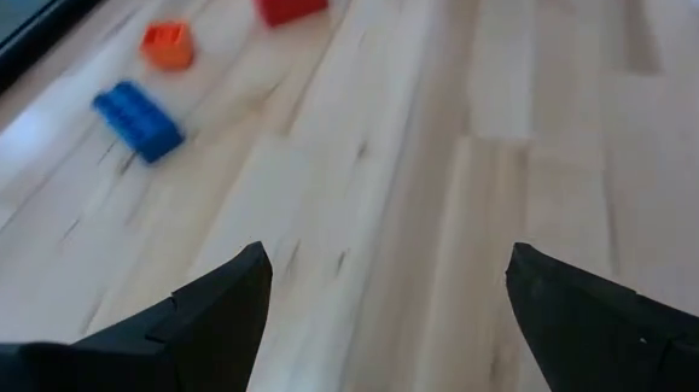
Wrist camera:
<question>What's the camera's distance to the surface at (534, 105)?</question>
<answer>26.4 cm</answer>
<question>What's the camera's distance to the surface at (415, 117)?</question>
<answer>26.7 cm</answer>
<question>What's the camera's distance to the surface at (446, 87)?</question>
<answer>28.0 cm</answer>
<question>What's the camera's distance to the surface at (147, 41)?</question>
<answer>30.4 cm</answer>
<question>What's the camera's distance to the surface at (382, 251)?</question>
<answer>21.3 cm</answer>
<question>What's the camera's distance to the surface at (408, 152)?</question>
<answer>25.0 cm</answer>
